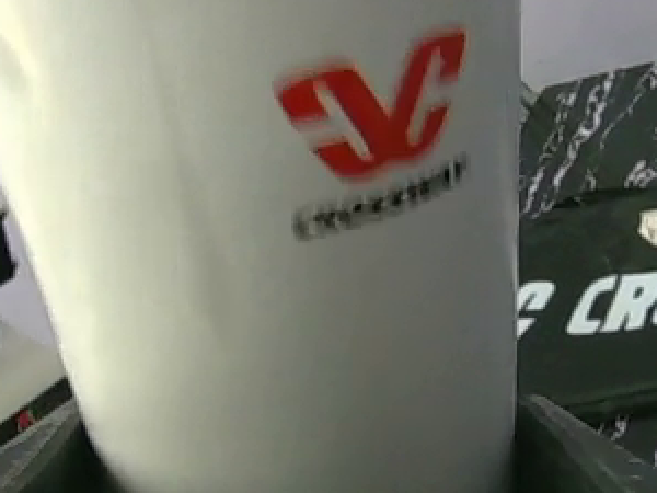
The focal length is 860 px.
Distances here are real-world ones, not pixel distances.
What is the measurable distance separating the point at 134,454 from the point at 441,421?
0.04 meters

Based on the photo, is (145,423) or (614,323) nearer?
(145,423)

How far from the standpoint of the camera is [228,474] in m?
0.10

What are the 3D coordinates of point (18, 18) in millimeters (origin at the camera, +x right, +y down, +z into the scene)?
(-29, -21, 80)

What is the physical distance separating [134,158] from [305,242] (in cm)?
1.8

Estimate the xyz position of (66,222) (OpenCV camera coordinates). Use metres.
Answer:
(-0.027, -0.002, 0.090)

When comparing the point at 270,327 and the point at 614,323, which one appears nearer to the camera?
the point at 270,327

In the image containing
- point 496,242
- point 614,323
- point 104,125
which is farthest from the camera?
point 614,323

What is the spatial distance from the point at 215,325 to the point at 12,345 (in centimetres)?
16.7

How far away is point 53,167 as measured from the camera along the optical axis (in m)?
0.09

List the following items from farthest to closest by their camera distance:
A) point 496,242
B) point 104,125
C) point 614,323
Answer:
point 614,323 > point 496,242 > point 104,125

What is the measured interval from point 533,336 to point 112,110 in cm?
70.7

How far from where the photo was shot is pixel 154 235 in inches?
3.39

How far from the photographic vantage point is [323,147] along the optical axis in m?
0.08

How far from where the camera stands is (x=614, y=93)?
2.937 feet

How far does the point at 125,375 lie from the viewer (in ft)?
0.32

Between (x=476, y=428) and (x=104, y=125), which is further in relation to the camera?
(x=476, y=428)

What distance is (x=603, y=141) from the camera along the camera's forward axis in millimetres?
858

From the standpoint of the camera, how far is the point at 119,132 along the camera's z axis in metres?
0.08

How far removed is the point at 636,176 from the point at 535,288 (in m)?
0.14

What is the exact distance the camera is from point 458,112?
0.09m

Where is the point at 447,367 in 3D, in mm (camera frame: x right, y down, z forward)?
(14, 14, 101)
